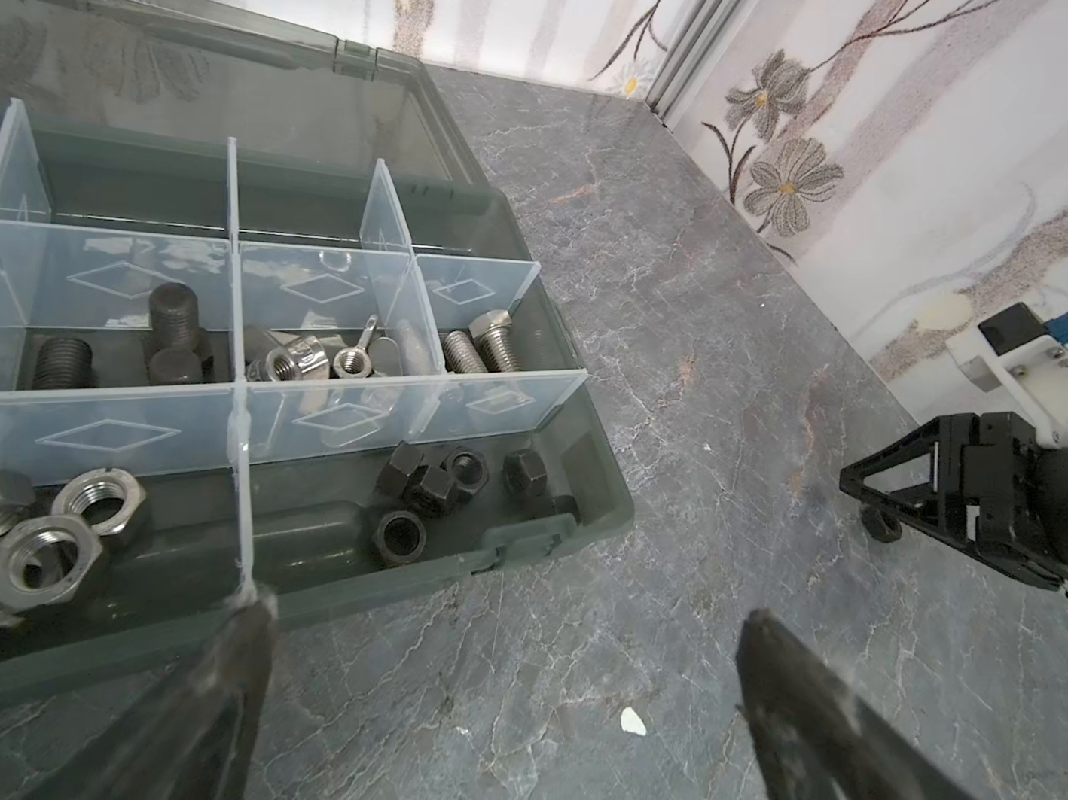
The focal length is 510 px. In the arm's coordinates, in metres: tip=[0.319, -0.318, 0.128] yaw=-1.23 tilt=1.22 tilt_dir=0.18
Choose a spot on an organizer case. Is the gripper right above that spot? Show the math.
Organizer case: at (615, 507)
Where the gripper would land: (363, 719)
Offset right in the image ≈ 0.087 m
Offset up in the image ≈ 0.070 m
Image right, in the arm's axes = (cos(yaw), sin(yaw)) = (cos(-1.23), sin(-1.23)) = (0.334, -0.942)
Image up, in the arm's axes = (-sin(yaw), cos(yaw)) = (0.942, 0.334)
Move = offset right × image right + offset up × image up = 0.087 × (0.334, -0.942) + 0.070 × (0.942, 0.334) = (0.095, -0.059) m
New position = tip + move = (0.319, -0.318) + (0.095, -0.059) = (0.414, -0.377) m
Distance to move = √(0.095² + (-0.059)²) = 0.112 m
Lined up (within 0.02 m)? 0.112 ≥ 0.02, so no
